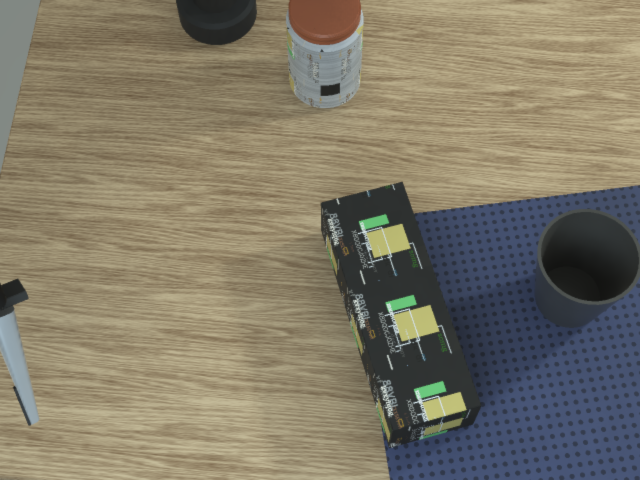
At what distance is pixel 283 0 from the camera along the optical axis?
115.4 centimetres

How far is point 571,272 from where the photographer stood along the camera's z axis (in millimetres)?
1020

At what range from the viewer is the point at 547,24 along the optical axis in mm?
1140

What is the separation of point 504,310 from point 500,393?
0.078 meters

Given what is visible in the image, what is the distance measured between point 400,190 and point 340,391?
186 mm

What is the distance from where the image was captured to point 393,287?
3.131 ft

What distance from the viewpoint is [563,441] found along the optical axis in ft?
3.150

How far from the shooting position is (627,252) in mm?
951

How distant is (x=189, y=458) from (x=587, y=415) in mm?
346

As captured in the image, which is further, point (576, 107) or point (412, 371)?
point (576, 107)

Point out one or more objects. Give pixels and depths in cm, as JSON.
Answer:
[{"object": "box", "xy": [398, 315], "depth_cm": 94.4}]

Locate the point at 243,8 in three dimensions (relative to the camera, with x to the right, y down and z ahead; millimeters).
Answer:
(-76, -230, 1108)

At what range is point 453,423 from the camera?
941mm

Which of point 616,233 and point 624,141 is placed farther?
point 624,141

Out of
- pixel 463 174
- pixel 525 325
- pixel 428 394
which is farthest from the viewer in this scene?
pixel 463 174

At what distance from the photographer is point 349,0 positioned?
1.004 meters

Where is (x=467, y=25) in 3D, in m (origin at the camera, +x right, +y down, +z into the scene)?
(0.151, -0.219, 1.140)

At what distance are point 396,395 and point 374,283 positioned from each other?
10.0 cm
